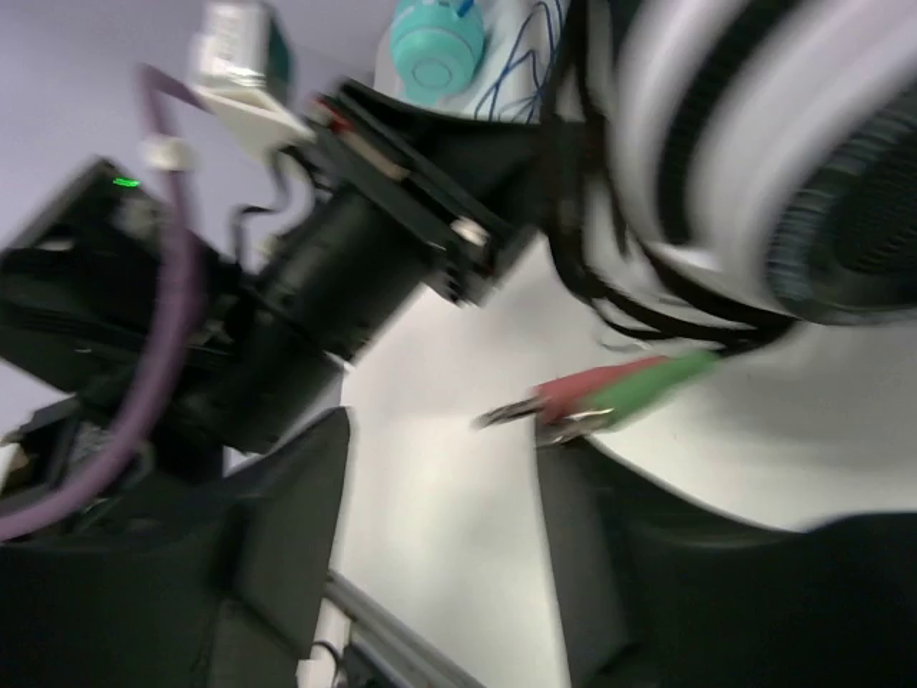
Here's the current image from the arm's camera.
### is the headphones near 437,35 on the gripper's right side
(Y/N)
N.

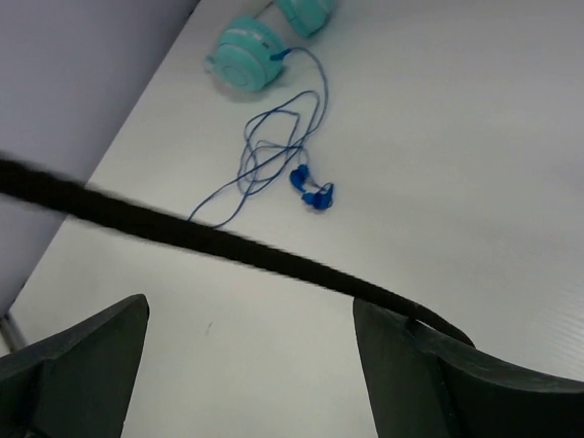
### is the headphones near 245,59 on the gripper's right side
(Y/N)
N.

